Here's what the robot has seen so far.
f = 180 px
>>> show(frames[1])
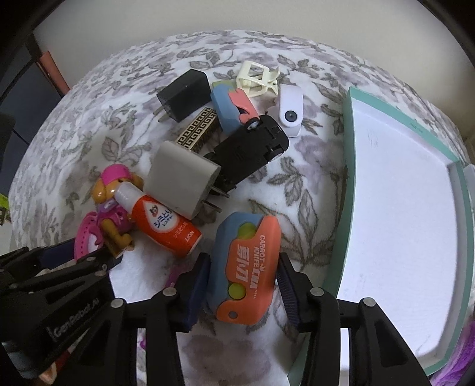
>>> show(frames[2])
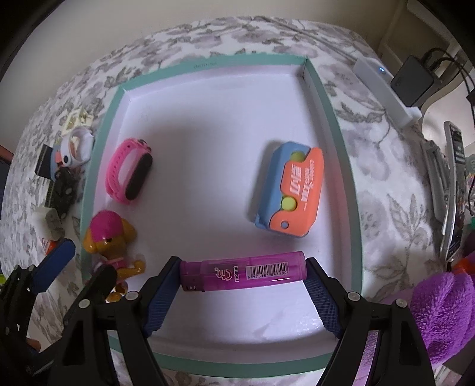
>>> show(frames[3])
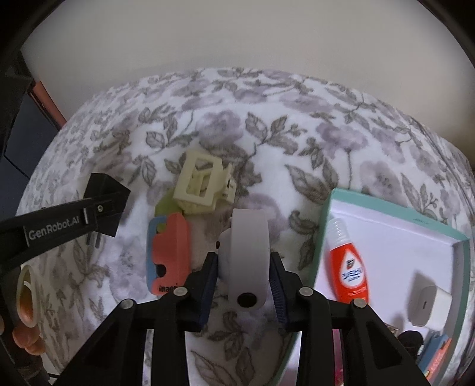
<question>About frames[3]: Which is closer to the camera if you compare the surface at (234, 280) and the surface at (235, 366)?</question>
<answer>The surface at (234, 280)</answer>
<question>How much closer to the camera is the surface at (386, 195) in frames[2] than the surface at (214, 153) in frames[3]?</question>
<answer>0.058 m</answer>
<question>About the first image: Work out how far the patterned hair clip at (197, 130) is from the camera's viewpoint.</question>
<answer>Approximately 0.151 m</answer>
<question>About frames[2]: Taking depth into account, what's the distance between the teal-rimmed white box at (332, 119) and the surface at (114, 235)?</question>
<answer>Approximately 0.201 m</answer>
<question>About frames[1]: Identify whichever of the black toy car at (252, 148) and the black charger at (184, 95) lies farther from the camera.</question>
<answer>The black charger</answer>
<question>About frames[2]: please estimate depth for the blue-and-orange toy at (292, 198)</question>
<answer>Approximately 0.120 m</answer>
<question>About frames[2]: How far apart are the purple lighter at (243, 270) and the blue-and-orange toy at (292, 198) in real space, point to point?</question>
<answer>Approximately 0.057 m</answer>
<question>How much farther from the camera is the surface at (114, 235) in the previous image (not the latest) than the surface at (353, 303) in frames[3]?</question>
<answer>0.053 m</answer>
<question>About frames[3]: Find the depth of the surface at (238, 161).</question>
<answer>Approximately 0.186 m</answer>
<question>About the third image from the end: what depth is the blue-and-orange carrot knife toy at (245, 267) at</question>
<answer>Approximately 0.100 m</answer>
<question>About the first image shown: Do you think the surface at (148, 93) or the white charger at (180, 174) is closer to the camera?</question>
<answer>The white charger at (180, 174)</answer>
